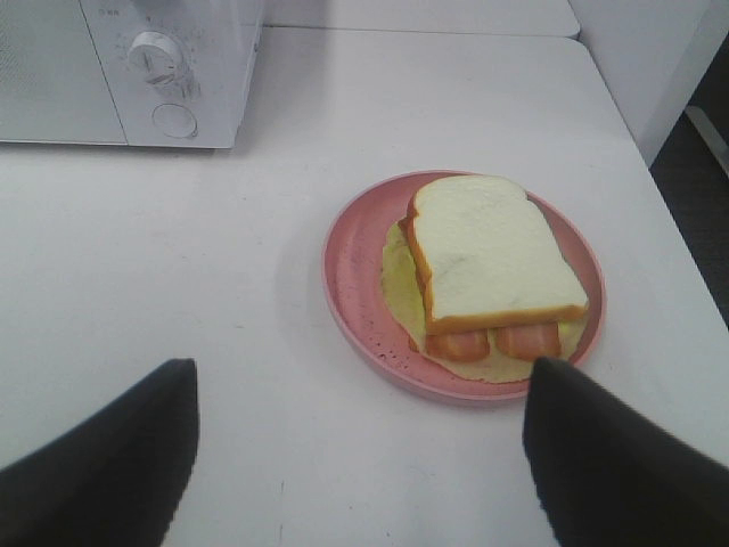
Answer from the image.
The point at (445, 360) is 0.6 in above the table.
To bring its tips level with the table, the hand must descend 9.6 in.
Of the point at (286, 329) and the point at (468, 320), the point at (468, 320) is higher.
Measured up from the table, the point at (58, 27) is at 5.0 in.
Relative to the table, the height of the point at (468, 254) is 2.1 in.
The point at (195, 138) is 1.1 in above the table.
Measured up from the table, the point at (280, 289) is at 0.0 in.
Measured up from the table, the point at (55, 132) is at 1.1 in.
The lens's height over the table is 14.0 in.
